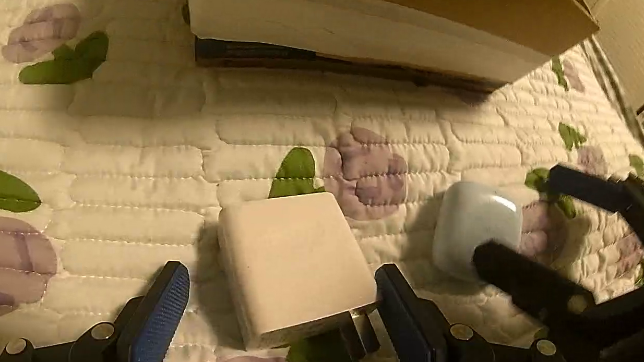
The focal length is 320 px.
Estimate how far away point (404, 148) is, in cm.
15.3
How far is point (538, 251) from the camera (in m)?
0.14
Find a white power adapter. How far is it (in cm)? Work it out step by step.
Location: (297, 271)
Edges: (229, 282), (359, 248)
Size in pixels = sqrt((359 - 229)^2 + (282 - 248)^2) = 134 px
True size ≈ 4.6 cm
Depth = focal length * true size / size in pixels = 320 * 4.6 / 134 = 11.0 cm
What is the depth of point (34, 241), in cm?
9.5
